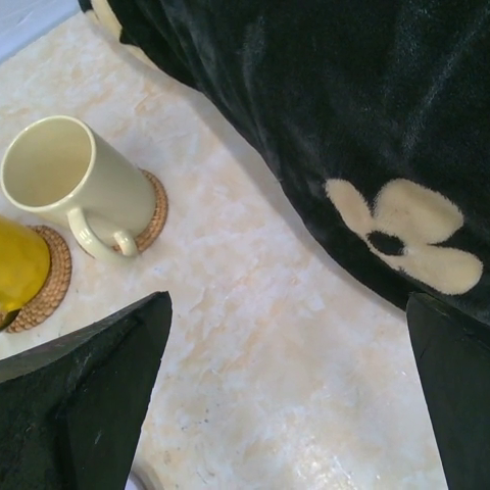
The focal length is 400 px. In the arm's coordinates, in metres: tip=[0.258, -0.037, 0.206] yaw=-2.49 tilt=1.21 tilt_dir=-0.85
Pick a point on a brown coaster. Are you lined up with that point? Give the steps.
Brown coaster: pixel (46, 301)
Spot straight below the gripper: (335, 347)
Gap right in the picture ≈ -0.270 m
Gap up in the picture ≈ 0.044 m
Picture right, in the arm's axes = (cos(yaw), sin(yaw)) = (cos(-2.49), sin(-2.49)) = (-0.795, -0.606)
Picture up, in the arm's axes = (-sin(yaw), cos(yaw)) = (0.606, -0.795)
Move = gap right · picture right + gap up · picture up = -0.270 · (-0.795, -0.606) + 0.044 · (0.606, -0.795) = (0.241, 0.129) m
Goal = tip + move = (0.258, -0.037) + (0.241, 0.129) = (0.499, 0.092) m
Distance to move = √(0.241² + 0.129²) = 0.273 m
Lined up (within 0.02 m)? 0.273 ≥ 0.02, so no
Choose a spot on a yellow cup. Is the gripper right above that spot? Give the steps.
Yellow cup: pixel (9, 252)
Spot straight below the gripper: (335, 347)
Gap right in the picture ≈ -0.263 m
Gap up in the picture ≈ 0.074 m
Picture right, in the arm's axes = (cos(yaw), sin(yaw)) = (cos(-2.49), sin(-2.49)) = (-0.795, -0.606)
Picture up, in the arm's axes = (-sin(yaw), cos(yaw)) = (0.606, -0.795)
Move = gap right · picture right + gap up · picture up = -0.263 · (-0.795, -0.606) + 0.074 · (0.606, -0.795) = (0.254, 0.101) m
Goal = tip + move = (0.258, -0.037) + (0.254, 0.101) = (0.512, 0.064) m
Distance to move = √(0.254² + 0.101²) = 0.273 m
Lined up (within 0.02 m)? 0.273 ≥ 0.02, so no
